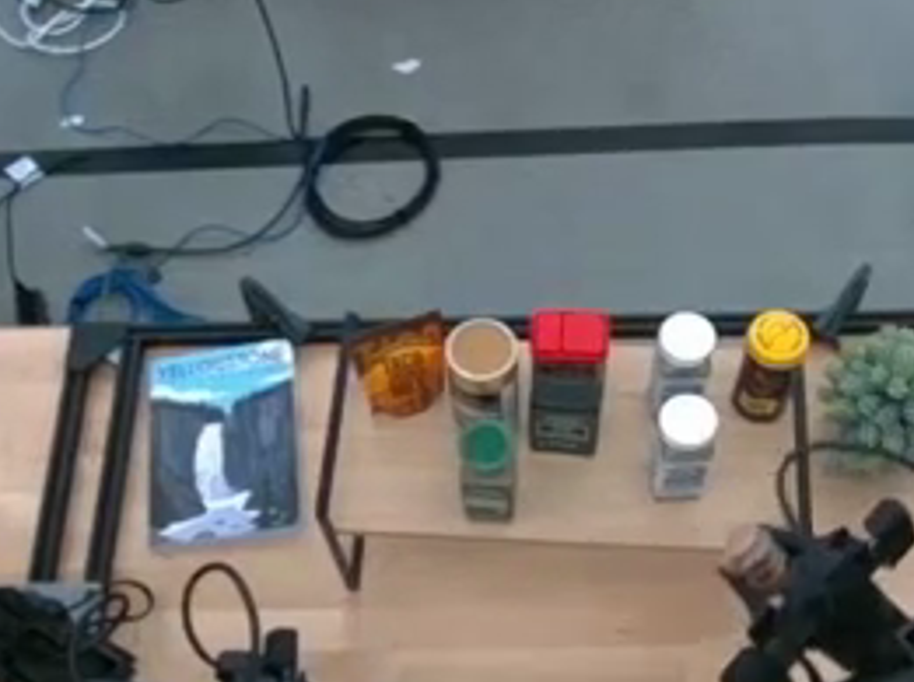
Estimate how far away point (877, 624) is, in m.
0.765
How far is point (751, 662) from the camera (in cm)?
78.8
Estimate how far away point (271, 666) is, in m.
0.892
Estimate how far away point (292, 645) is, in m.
0.906
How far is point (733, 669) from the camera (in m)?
0.791
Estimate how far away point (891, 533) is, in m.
0.798
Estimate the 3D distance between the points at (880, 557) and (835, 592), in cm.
8.8
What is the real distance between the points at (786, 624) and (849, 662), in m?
0.064
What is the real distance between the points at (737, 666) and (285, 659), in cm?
36.0
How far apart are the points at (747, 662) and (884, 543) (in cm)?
13.0
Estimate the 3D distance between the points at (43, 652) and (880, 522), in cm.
61.3
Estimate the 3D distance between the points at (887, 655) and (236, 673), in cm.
46.6
